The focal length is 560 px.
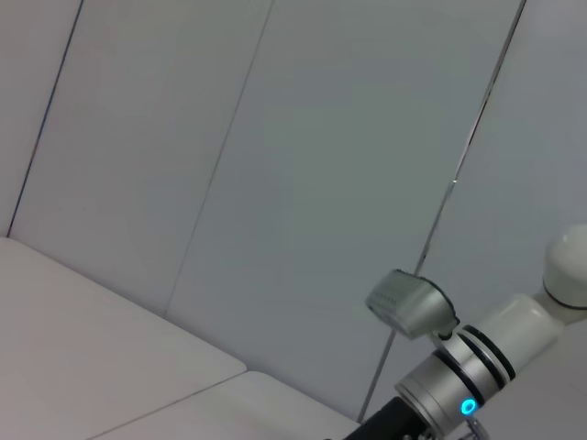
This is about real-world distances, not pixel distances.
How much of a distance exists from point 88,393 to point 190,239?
0.373 meters

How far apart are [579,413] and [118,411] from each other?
1.925 feet

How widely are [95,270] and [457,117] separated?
2.271 feet

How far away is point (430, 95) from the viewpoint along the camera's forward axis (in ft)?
2.731

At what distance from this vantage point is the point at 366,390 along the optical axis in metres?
0.850

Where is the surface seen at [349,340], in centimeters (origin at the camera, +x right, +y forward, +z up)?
(9.7, 86.3, -18.0)

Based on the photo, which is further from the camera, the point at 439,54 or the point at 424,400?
the point at 439,54

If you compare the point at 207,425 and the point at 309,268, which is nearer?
the point at 207,425

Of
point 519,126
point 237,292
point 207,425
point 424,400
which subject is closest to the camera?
point 424,400

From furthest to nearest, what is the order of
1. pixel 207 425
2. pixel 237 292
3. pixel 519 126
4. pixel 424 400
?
1. pixel 237 292
2. pixel 519 126
3. pixel 207 425
4. pixel 424 400

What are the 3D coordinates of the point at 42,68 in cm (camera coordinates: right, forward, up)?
(-45.6, 105.2, 29.1)

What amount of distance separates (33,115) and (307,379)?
2.328ft

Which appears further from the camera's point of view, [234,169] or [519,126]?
[234,169]

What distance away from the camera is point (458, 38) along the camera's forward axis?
0.822 metres

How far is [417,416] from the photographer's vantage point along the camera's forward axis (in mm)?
467

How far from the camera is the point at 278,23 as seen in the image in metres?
0.934

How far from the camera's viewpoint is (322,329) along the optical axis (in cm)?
88.0

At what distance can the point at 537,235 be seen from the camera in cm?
77.0

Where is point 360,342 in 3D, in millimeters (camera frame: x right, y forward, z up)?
(113, 856, -182)

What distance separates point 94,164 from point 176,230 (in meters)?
0.220

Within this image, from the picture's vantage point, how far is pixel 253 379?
86.5 cm

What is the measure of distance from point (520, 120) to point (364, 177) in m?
0.231

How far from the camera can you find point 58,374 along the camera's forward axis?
2.204 feet
